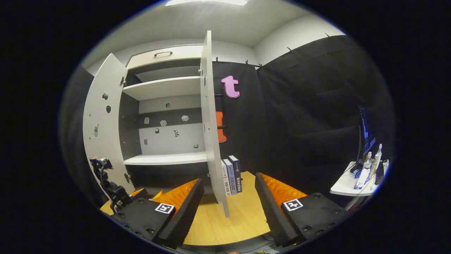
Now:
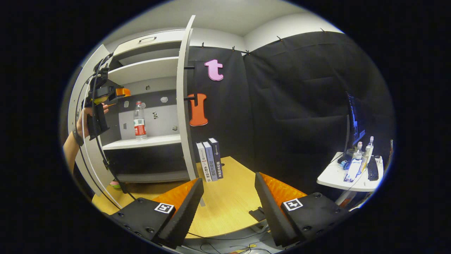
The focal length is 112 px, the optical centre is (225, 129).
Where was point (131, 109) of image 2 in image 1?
[152, 126]
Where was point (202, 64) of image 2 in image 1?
[219, 81]
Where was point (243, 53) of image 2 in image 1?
[256, 67]
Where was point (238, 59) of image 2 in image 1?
[252, 74]
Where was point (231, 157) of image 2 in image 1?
[249, 172]
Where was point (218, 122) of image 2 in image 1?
[236, 139]
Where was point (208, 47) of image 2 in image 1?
[222, 61]
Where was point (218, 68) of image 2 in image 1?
[234, 85]
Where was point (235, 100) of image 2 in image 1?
[252, 116]
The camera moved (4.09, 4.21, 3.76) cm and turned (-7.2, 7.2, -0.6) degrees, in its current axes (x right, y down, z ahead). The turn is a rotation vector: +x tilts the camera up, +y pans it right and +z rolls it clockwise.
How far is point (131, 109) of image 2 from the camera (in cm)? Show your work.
Same point in image 1: (152, 126)
Lens distortion: too large to triangulate
Estimated depth: about 56.4 cm
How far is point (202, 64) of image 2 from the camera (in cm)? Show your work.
Same point in image 1: (219, 81)
Lens distortion: too large to triangulate
Estimated depth: about 92.1 cm
